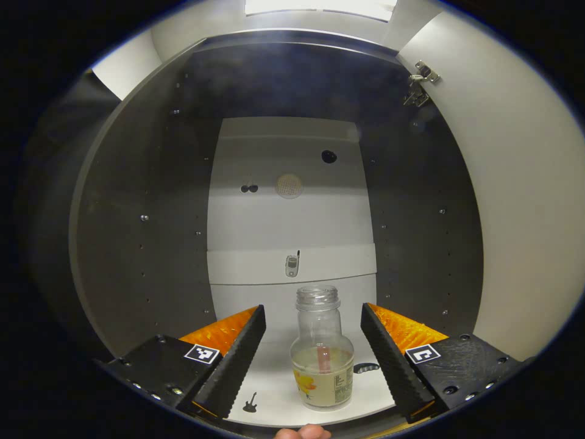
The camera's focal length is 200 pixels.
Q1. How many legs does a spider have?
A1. A spider has eight legs.

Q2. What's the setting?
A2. Inside a cabinet with dark sides

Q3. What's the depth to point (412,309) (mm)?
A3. 235mm

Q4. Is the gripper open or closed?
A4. The gripper is open.

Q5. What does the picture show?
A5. A gripper with black and orange jaws is reaching into a cabinet with dark sides, with a clear bottle and a clear labelled container between its jaws.

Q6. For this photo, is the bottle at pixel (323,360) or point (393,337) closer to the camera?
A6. Point (393,337)

